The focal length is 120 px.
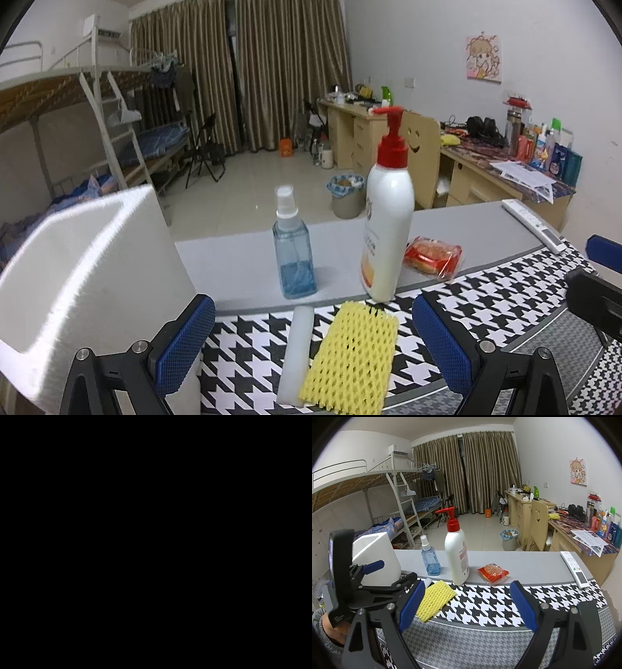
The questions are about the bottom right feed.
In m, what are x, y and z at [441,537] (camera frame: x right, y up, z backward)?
(-0.520, 0.237, -2.406)

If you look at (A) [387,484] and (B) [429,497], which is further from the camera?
(B) [429,497]

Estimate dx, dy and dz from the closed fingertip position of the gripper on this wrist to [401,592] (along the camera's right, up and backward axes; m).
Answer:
(-0.088, -0.021, -0.003)

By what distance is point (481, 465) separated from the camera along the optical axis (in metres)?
2.880

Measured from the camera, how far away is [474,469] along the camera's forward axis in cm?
296.7

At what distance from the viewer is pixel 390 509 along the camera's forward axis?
2490 mm

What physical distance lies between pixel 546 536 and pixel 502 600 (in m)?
0.872

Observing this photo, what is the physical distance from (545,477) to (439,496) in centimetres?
299.3

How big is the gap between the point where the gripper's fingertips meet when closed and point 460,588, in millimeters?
193

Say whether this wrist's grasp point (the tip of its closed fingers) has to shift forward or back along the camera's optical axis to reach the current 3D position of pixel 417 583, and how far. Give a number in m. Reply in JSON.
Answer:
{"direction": "back", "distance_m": 0.025}

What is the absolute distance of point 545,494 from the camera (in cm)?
162.7

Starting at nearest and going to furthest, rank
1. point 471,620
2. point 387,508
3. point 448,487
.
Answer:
1. point 471,620
2. point 387,508
3. point 448,487

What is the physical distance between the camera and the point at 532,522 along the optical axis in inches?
42.90

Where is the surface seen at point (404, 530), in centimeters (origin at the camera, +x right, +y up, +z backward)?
(-112.4, 33.5, -188.2)

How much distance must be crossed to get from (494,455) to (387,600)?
12.746 ft

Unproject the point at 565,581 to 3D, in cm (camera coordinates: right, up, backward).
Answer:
(29.9, -9.9, -25.8)

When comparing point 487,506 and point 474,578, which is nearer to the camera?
point 474,578

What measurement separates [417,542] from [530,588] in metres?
2.348

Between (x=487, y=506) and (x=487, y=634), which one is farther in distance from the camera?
(x=487, y=506)

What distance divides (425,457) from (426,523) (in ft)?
7.803

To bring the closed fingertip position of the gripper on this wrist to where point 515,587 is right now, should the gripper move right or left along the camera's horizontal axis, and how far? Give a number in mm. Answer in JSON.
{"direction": "right", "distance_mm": 44}

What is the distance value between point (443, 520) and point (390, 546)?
3.243 metres

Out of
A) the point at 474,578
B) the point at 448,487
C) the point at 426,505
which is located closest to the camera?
the point at 474,578

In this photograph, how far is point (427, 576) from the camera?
1.170ft

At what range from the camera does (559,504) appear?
1.229 meters

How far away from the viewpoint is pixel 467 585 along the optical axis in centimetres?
31.5

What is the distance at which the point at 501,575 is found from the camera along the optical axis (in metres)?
0.299
